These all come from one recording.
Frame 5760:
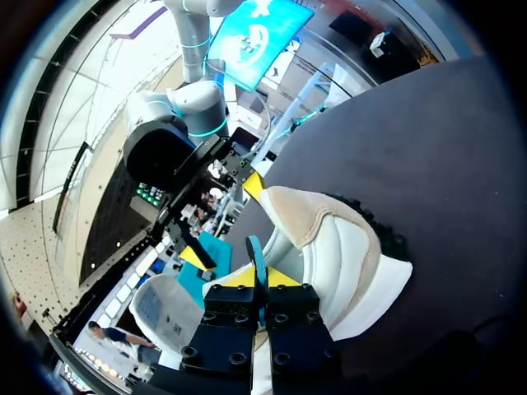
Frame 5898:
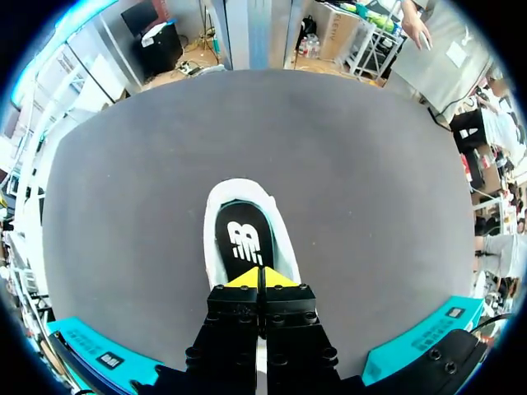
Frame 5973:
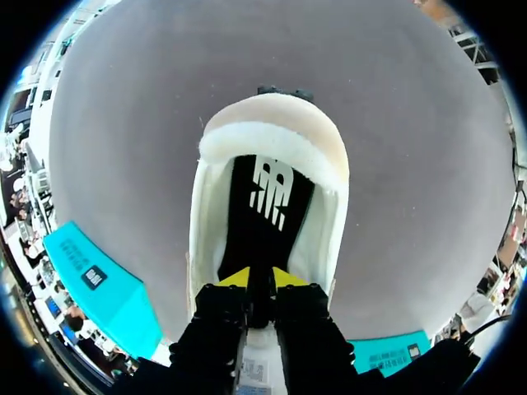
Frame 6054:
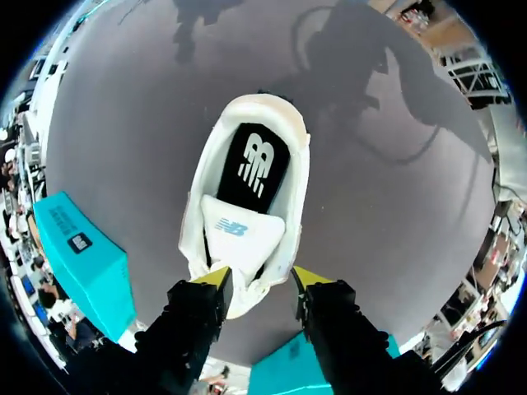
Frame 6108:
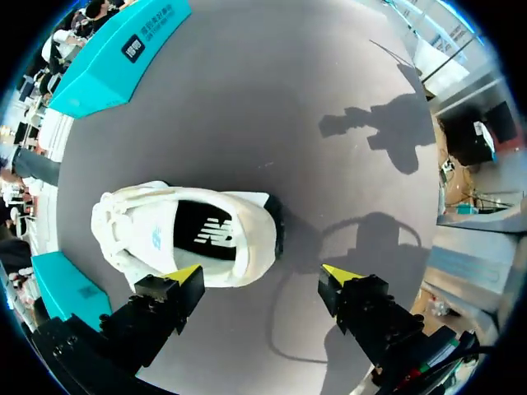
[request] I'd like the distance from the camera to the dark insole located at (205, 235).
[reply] I'd estimate 179 millimeters.
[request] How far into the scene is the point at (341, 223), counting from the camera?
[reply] That's 217 millimeters.
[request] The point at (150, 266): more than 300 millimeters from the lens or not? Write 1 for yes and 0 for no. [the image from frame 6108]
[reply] 0
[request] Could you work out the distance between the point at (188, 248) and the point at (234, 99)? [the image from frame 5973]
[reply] Around 185 millimeters, point to point.
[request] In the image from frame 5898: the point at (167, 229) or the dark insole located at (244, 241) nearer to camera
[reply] Closer: the dark insole located at (244, 241)
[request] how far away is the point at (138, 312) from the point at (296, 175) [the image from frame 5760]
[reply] Just about 463 millimeters.
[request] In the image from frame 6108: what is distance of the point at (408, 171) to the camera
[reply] 213 millimeters or so.
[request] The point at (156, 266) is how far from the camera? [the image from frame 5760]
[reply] Approximately 5611 millimeters.
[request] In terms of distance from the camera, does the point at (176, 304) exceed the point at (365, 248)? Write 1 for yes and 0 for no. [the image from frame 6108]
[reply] 0
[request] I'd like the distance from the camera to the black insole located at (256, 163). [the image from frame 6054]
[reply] Roughly 162 millimeters.
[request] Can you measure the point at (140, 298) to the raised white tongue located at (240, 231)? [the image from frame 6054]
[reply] Best guess: 422 millimeters.
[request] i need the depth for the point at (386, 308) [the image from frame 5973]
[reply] 203 millimeters.
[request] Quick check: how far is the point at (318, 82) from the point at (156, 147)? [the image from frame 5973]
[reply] Just about 187 millimeters.
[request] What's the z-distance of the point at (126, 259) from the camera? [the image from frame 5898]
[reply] Close to 236 millimeters.
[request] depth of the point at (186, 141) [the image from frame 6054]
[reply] It's about 204 millimeters away.
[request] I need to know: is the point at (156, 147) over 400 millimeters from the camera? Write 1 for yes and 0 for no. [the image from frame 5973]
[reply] 0
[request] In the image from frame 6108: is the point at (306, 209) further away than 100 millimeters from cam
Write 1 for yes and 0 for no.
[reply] 1
